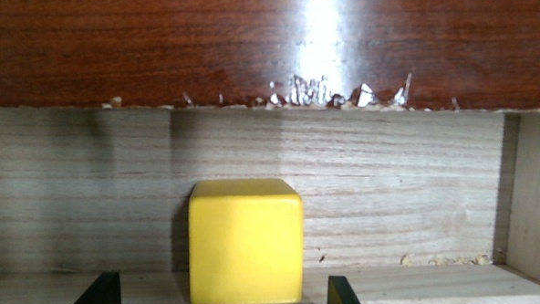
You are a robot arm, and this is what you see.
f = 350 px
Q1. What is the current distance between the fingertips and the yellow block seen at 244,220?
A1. 36 millimetres

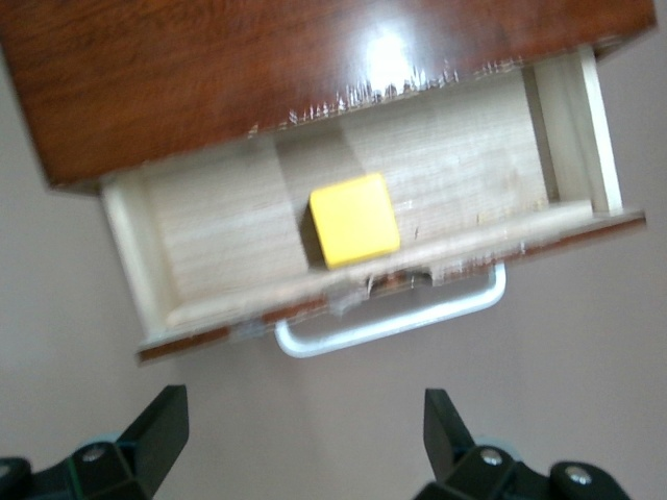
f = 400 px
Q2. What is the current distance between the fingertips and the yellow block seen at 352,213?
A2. 127 millimetres

